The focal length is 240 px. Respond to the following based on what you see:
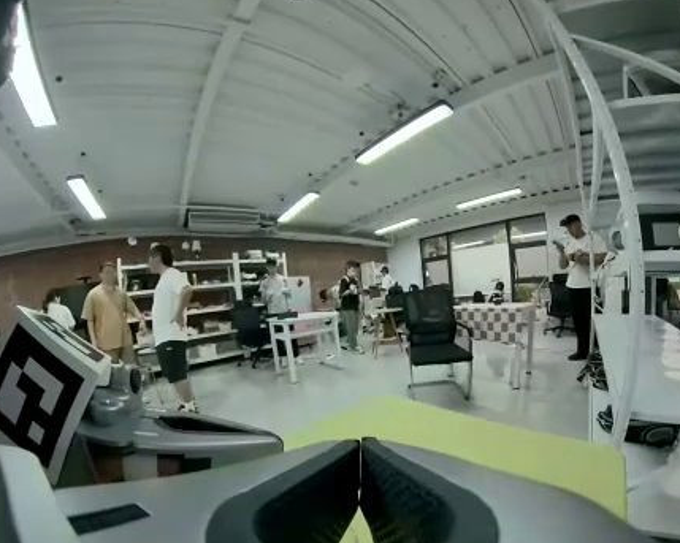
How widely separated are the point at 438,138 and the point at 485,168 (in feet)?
4.05

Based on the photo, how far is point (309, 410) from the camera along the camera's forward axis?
1.85 m

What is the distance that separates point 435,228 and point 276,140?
3.79 meters

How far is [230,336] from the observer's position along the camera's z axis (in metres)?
4.14

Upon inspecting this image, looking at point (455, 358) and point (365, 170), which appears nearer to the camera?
point (455, 358)

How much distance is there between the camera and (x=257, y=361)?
3.75 metres

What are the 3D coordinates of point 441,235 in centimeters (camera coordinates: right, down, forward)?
(221.4, -86.2, 509.6)

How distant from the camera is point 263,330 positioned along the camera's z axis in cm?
400.3

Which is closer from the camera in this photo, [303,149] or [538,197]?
[303,149]

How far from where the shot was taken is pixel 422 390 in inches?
76.41

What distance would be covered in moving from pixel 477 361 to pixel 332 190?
349.6 centimetres

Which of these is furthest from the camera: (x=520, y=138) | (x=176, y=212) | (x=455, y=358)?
(x=176, y=212)

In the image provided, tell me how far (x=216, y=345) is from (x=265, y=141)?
3.25 metres

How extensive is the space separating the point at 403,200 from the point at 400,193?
1.130ft

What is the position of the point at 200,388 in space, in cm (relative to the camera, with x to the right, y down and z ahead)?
(-180.4, 139.6, 258.6)

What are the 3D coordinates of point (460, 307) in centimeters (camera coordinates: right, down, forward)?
(114.8, 31.9, 210.2)

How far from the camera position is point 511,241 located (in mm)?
4275

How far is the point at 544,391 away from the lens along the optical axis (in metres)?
1.44

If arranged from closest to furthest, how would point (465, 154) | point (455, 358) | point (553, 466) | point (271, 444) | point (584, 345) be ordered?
point (271, 444) < point (553, 466) < point (455, 358) < point (584, 345) < point (465, 154)

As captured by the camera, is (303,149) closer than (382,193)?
Yes

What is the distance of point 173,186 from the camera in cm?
308.8

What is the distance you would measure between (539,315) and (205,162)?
614.8 cm

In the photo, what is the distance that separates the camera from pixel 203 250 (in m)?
4.25
